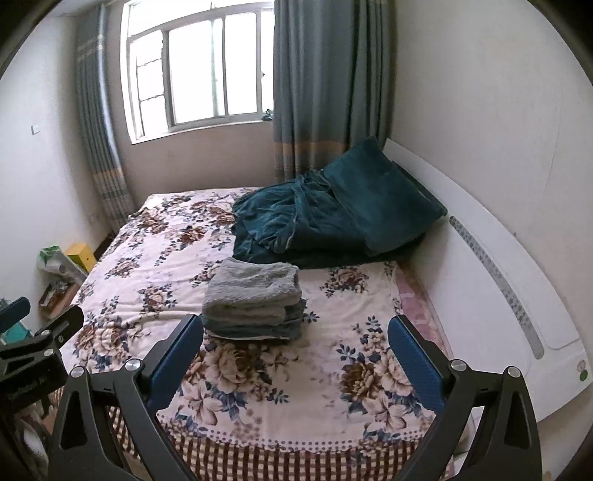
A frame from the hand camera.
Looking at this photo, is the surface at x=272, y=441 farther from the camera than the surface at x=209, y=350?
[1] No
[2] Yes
1
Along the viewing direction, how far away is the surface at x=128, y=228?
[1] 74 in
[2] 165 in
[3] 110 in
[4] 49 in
4
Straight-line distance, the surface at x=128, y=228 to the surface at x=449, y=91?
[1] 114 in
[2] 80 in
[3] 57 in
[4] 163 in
2
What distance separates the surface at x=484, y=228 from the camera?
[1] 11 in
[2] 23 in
2
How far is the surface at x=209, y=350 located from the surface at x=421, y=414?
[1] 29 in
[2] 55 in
1
